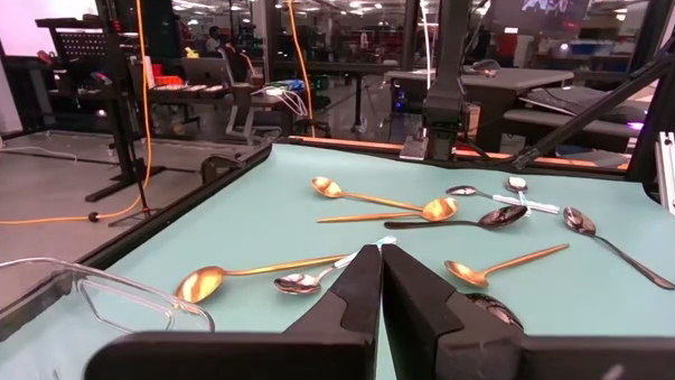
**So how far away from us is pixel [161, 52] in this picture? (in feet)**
Around 11.3 ft.

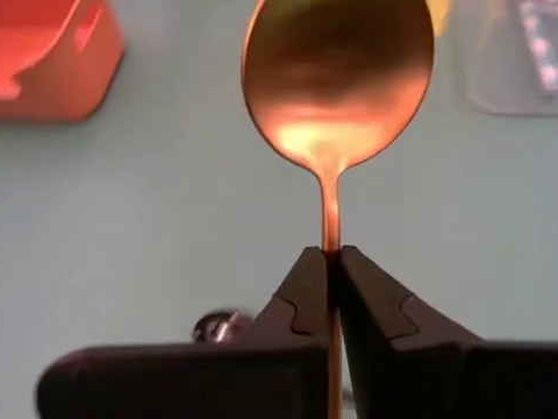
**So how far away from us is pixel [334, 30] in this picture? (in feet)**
Around 0.3 ft.

